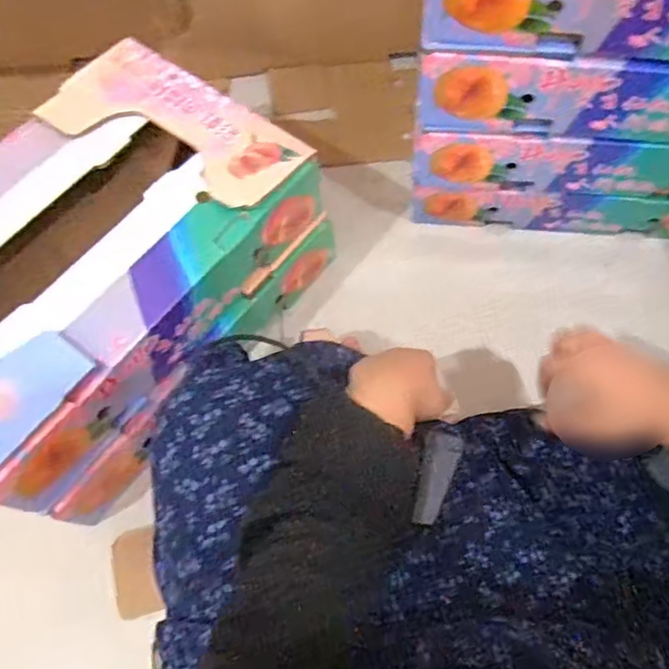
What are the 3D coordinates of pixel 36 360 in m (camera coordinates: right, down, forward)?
(-0.229, 0.023, 0.520)

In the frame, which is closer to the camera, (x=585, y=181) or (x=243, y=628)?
(x=243, y=628)

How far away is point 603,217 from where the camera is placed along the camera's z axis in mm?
689

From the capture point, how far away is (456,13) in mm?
470

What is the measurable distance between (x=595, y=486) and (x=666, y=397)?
0.111m

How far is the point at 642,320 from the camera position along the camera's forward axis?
66.5cm

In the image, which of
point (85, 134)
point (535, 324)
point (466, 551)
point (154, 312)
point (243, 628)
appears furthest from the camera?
point (535, 324)

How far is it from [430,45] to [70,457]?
18.29 inches

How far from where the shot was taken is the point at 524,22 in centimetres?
47.2

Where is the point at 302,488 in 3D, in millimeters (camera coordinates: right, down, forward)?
(-18, 111, 431)

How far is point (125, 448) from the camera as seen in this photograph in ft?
1.974

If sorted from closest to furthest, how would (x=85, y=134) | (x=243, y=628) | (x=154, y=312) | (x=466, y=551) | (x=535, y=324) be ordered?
(x=243, y=628)
(x=466, y=551)
(x=154, y=312)
(x=85, y=134)
(x=535, y=324)

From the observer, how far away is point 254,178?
56.7 centimetres

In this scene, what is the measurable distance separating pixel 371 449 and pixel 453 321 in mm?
279

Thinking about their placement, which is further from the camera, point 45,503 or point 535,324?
point 535,324

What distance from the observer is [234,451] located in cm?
44.1

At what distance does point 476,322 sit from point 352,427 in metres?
0.285

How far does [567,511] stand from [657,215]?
41.0 cm

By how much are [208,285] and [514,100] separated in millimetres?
330

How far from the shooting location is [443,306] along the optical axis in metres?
0.705

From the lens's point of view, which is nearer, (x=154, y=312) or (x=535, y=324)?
(x=154, y=312)

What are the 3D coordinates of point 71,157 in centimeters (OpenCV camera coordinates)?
(-23.5, -16.2, 60.5)

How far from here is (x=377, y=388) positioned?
0.440 meters
